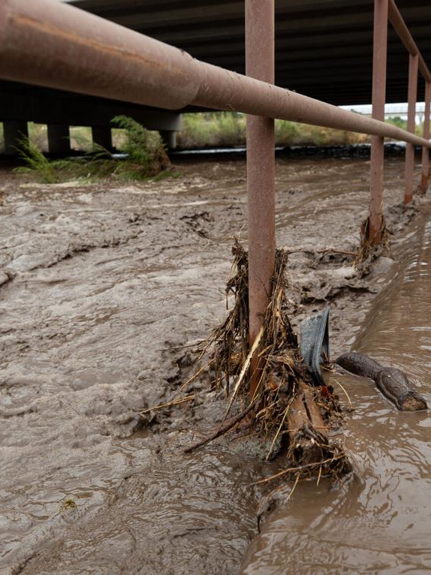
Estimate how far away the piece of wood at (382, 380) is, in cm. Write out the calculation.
Edges: (347, 352), (426, 409)
True size ≈ 23.5 cm
Apparent size = √((426 - 347)² + (409 - 352)²) = 97 px
Focal length ≈ 580 px
Depth = focal length × true size / apparent size = 580 × 23.5 / 97 = 140.5 cm
